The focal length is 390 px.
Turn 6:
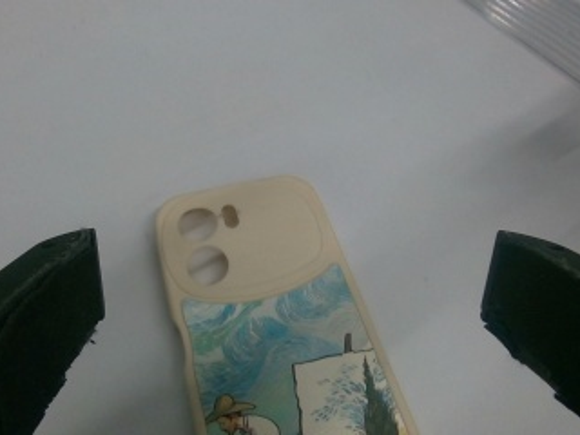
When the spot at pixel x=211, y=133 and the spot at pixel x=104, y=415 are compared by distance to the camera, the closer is the spot at pixel x=104, y=415.
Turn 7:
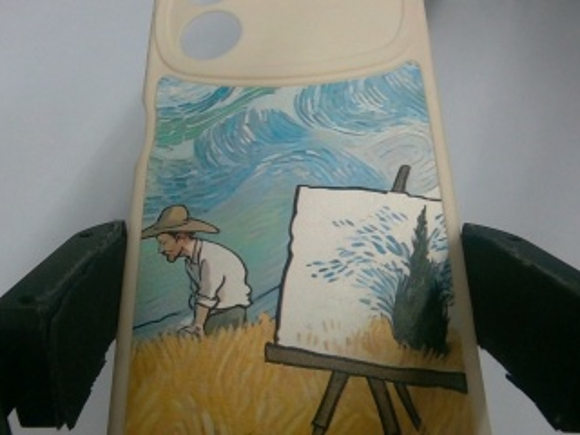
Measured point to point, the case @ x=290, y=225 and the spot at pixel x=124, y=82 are 8.1 inches apart.
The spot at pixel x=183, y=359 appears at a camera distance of 2.9 inches.
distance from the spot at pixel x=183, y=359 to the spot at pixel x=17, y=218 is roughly 7.1 inches
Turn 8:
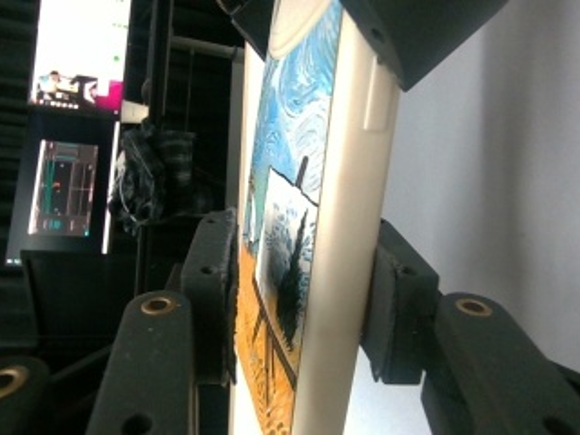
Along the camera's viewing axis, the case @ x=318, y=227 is 2.9 inches out.
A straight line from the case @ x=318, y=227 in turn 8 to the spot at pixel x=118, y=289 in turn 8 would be 56.4 inches long.
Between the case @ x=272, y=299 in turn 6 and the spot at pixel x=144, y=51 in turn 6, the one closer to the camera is the case @ x=272, y=299 in turn 6.
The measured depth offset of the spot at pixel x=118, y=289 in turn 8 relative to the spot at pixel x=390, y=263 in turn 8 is 50.0 inches.
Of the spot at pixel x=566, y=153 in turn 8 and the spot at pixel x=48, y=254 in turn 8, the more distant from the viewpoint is the spot at pixel x=48, y=254 in turn 8.
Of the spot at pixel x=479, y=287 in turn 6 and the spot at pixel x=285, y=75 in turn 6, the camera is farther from the spot at pixel x=285, y=75 in turn 6.
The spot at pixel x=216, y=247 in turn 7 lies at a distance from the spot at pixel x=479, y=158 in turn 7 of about 8.4 inches.
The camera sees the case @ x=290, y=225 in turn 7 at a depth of 3.3 inches.
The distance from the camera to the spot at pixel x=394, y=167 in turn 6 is 9.2 inches.
